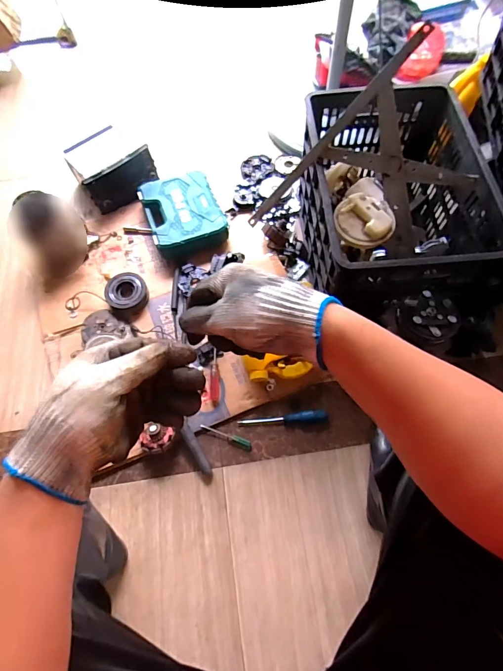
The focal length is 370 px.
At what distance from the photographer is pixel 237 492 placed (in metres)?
0.787

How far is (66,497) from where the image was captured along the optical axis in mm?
275

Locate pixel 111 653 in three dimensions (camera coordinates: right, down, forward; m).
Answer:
(-0.125, 0.285, 0.330)

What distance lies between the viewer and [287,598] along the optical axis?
716mm

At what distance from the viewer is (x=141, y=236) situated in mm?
1064

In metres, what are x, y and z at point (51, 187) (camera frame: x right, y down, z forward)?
(-0.628, -0.466, 1.157)

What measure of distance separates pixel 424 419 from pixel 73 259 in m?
1.022

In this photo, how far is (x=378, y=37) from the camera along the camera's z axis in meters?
1.116

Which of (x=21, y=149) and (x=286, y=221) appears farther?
(x=21, y=149)

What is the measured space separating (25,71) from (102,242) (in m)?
1.100

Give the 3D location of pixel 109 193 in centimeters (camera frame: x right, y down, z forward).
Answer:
(-40.4, -40.4, 105.0)

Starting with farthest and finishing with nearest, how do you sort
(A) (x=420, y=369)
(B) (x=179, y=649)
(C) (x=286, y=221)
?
(C) (x=286, y=221) → (B) (x=179, y=649) → (A) (x=420, y=369)

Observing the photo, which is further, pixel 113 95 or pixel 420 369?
pixel 113 95

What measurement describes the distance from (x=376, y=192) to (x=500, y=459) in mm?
849

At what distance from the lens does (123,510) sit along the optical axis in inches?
30.63

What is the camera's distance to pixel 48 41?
153.5cm

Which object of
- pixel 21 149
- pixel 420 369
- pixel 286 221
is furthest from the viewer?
pixel 21 149

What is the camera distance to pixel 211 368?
2.868 feet

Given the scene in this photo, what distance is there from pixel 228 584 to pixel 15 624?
0.581 m

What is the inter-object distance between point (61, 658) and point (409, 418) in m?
0.304

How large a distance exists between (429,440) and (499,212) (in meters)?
0.643

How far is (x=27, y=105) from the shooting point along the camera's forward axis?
136.4 cm
